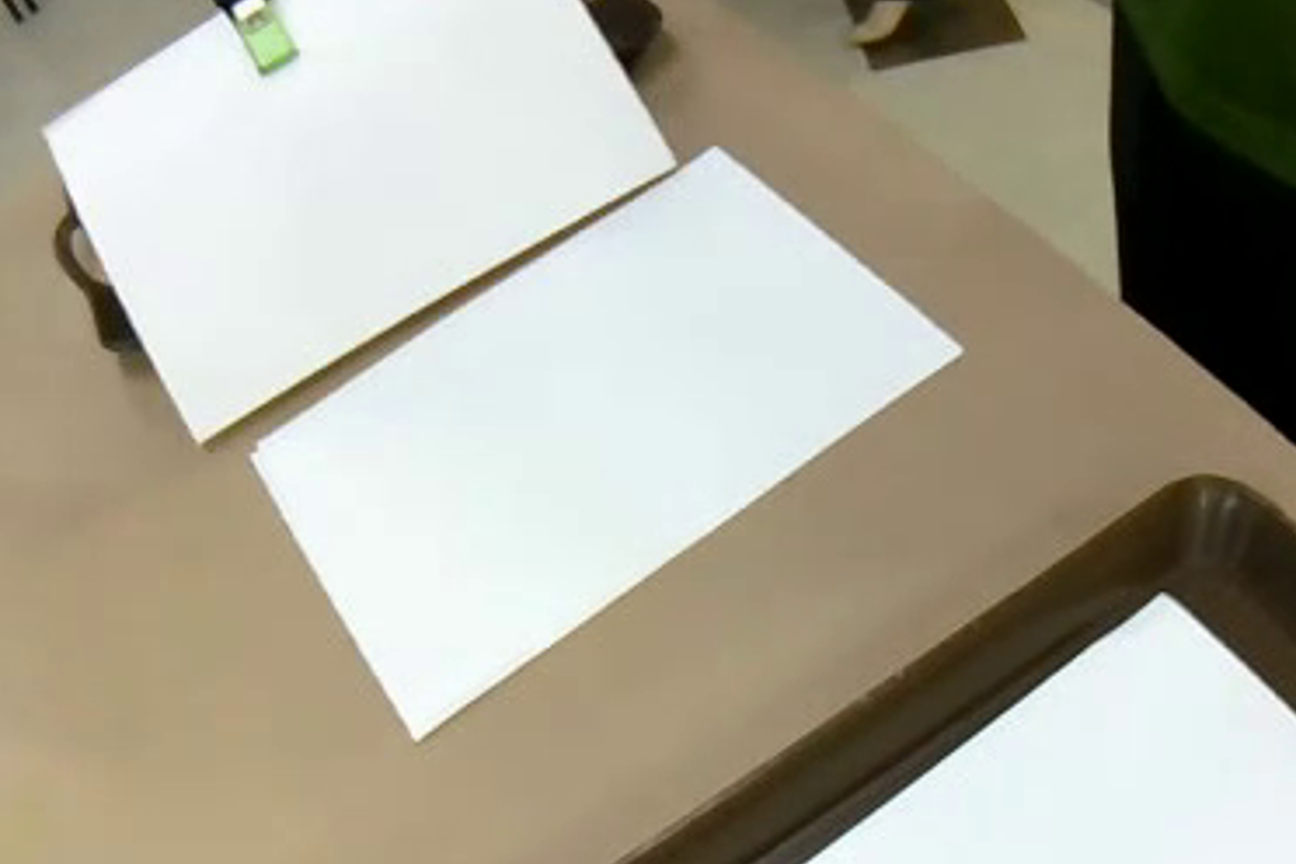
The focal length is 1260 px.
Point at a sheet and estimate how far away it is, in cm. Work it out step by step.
Pixel: (621, 395)
Edges: (332, 594), (832, 245)
Span in the image = √((832 − 332)² + (594 − 245)²) = 610 px
Physical span ≈ 29.5 cm
Distance from the camera = focal length × physical span ÷ span in the image = 1260 × 29.5 ÷ 610 = 60.9 cm
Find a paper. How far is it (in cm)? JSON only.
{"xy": [273, 221], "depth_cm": 61.8}
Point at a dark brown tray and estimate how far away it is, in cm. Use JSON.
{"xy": [1210, 545], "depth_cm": 46.8}
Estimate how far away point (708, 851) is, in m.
0.437
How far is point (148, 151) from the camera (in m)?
0.598
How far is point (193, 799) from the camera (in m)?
0.511
